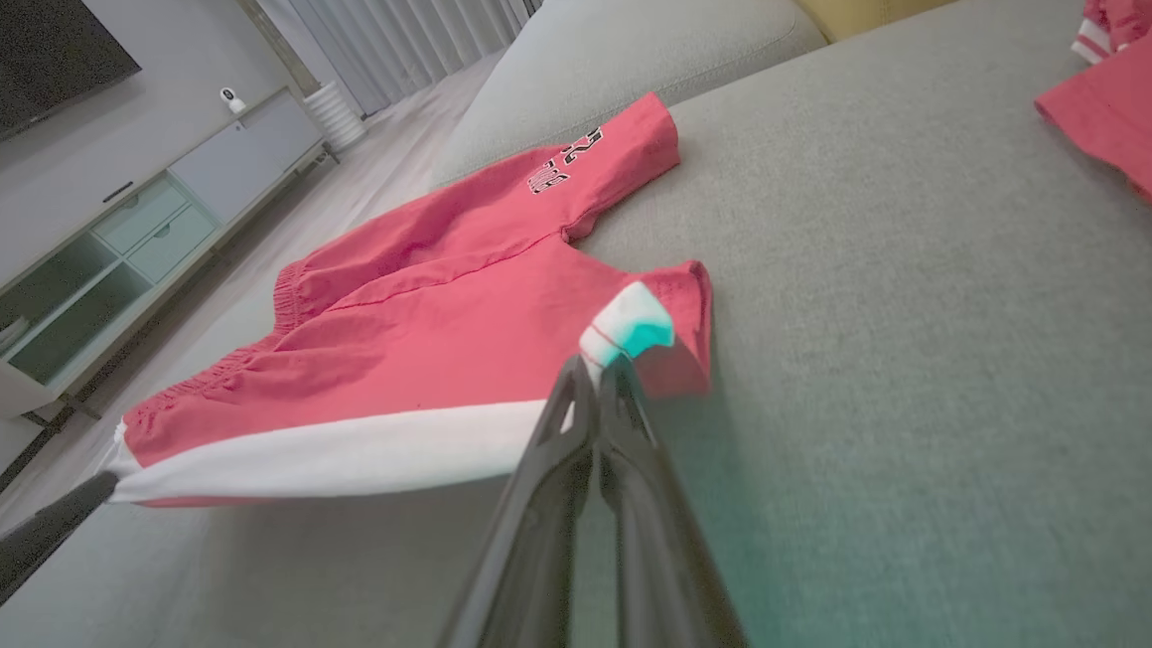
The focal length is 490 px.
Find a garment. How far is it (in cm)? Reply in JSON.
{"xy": [385, 396], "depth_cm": 24.0}
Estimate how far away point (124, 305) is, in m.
1.88
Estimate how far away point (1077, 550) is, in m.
0.12
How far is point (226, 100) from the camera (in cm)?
270.9
